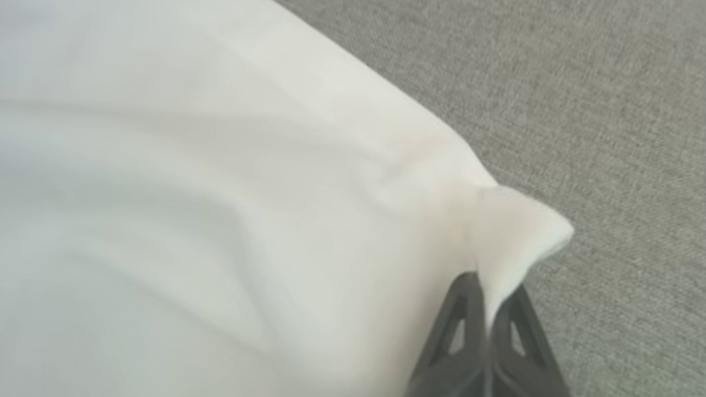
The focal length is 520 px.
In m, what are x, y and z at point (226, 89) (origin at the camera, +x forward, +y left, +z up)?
(0.138, 0.030, 0.026)

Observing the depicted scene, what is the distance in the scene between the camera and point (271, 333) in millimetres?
114

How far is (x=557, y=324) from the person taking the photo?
11.1 cm

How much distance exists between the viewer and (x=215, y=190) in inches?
4.91

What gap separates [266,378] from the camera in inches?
4.38

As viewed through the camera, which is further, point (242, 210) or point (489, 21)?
point (489, 21)

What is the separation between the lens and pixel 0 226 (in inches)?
5.08

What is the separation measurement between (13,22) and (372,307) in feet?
0.380

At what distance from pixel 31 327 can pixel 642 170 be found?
0.474ft

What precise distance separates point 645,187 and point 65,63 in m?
0.147

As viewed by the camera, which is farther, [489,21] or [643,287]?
[489,21]

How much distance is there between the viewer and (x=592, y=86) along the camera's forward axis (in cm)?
13.4

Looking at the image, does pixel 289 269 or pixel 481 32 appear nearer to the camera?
pixel 289 269

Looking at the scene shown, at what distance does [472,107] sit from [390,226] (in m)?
0.040

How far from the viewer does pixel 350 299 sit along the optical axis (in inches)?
4.44

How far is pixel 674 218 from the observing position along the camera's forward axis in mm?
117

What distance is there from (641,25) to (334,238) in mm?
111

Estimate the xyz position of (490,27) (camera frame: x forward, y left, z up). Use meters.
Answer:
(0.143, -0.038, 0.047)

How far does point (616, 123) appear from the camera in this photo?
12.9 centimetres

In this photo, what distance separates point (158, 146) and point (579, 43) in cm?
11.2

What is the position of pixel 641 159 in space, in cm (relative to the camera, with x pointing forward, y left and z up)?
(12.4, -7.5, 1.1)
